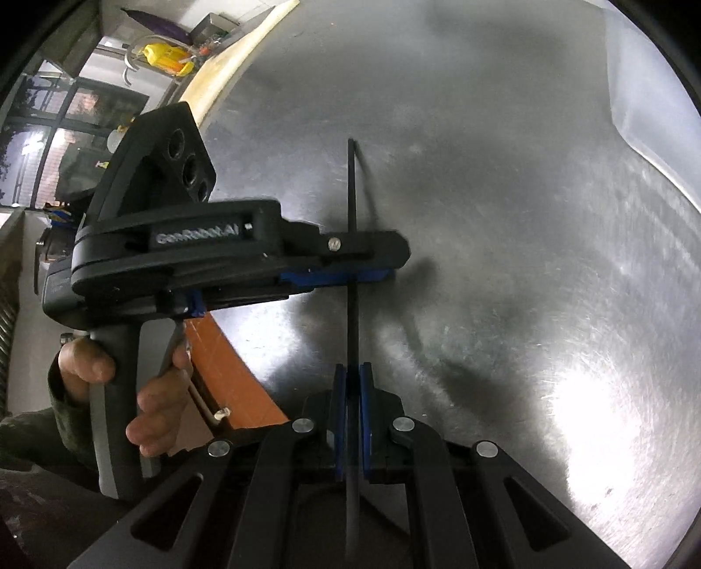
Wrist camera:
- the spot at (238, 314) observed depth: 212 mm
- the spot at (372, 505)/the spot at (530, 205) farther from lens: the spot at (372, 505)
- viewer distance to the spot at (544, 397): 100 mm
